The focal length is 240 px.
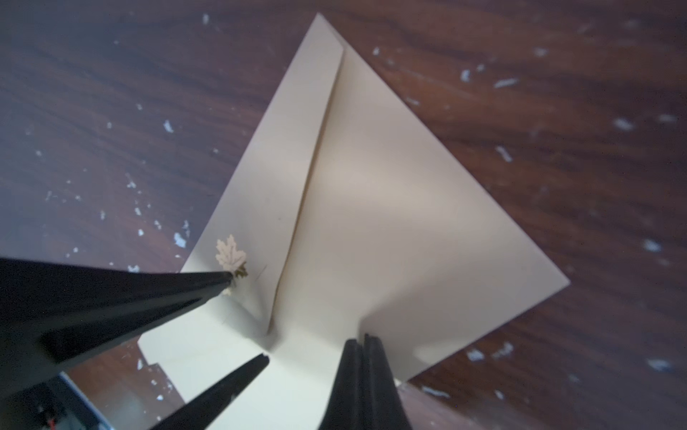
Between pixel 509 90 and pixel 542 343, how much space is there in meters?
0.077

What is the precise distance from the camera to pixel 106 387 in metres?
0.208

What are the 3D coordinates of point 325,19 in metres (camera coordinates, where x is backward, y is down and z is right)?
(-0.092, -0.069, -0.008)

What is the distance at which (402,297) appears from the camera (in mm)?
95

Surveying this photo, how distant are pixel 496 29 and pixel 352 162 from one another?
0.059 meters

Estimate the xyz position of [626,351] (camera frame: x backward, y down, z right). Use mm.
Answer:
(-71, 38, 83)

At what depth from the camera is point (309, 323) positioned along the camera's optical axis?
0.113 m

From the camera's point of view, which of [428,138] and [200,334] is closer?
[428,138]

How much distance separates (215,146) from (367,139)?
3.12 inches

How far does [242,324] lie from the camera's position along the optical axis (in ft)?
0.422

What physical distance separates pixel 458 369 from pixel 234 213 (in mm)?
116

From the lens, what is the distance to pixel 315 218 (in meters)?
0.104

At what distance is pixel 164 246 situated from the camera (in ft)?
0.475

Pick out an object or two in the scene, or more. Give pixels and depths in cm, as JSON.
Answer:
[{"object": "letter paper", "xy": [298, 390], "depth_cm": 11.9}, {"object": "maple-leaf sticker", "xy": [230, 257], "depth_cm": 12.6}]

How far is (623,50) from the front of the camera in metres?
0.064

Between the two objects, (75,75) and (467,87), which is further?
(75,75)

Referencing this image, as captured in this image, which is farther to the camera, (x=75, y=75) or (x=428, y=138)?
(x=75, y=75)

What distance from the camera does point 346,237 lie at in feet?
0.327
